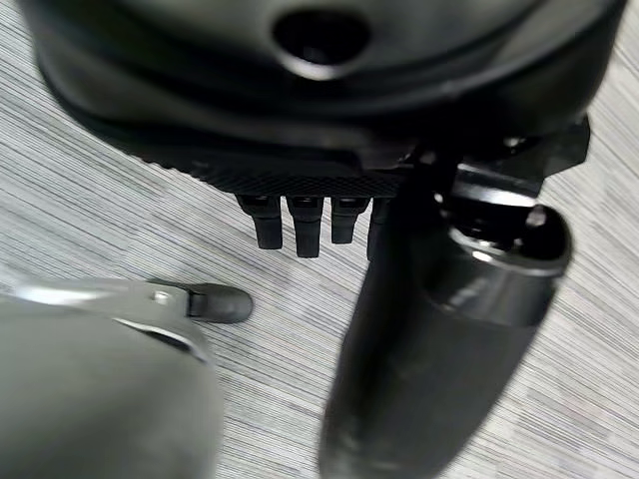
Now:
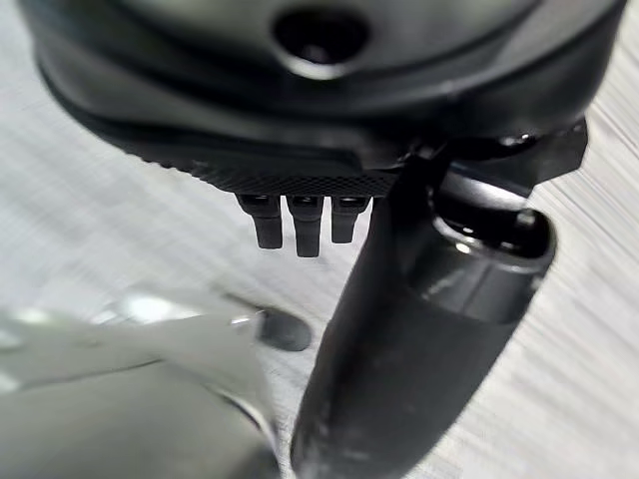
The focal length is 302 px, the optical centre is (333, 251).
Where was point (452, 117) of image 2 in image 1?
on the gripper
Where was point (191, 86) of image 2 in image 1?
on the gripper
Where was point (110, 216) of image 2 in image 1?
hidden
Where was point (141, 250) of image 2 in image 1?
[212, 198]
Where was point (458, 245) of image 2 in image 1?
moved
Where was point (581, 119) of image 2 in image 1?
on the gripper
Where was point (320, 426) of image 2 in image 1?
on the gripper
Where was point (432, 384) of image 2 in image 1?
on the gripper
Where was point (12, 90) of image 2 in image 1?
hidden
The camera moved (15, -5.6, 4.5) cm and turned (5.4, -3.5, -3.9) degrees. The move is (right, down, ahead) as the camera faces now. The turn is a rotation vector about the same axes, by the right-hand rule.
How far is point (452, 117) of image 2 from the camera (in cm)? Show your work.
In image 1: it moves with the camera, so can't triangulate
Depth: about 5.2 cm
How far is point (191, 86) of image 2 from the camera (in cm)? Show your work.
In image 1: it moves with the camera, so can't triangulate
Depth: about 5.1 cm
